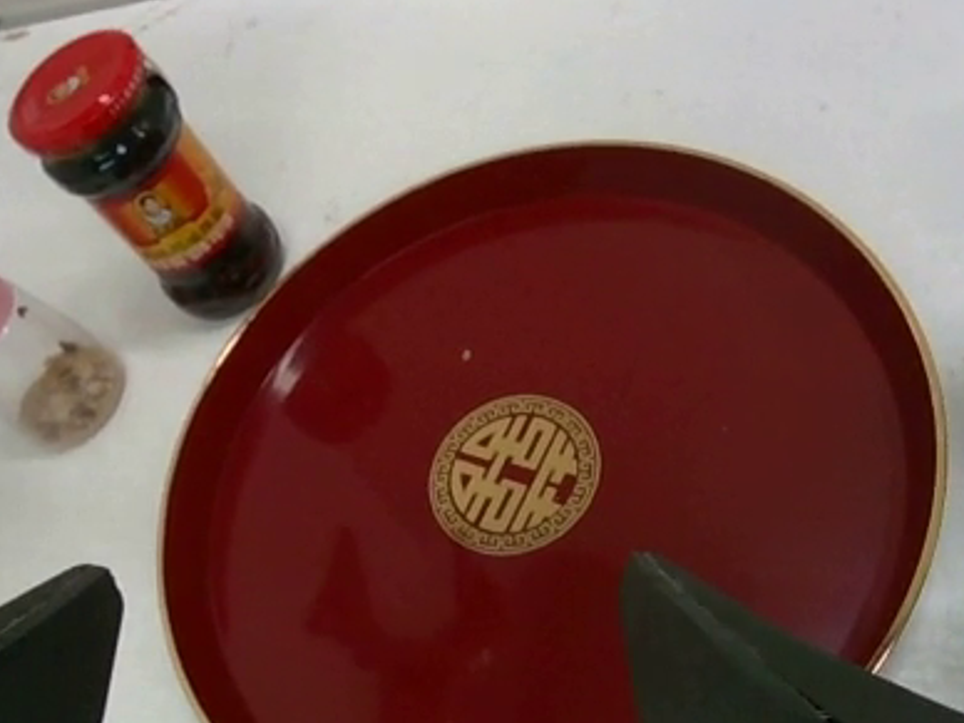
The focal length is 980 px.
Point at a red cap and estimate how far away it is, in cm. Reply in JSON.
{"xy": [83, 85], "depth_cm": 40.5}
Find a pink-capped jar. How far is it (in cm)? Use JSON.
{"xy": [43, 373], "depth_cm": 47.5}
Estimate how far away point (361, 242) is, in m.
0.462
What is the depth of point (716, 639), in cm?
10.5
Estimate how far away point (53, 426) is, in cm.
49.4
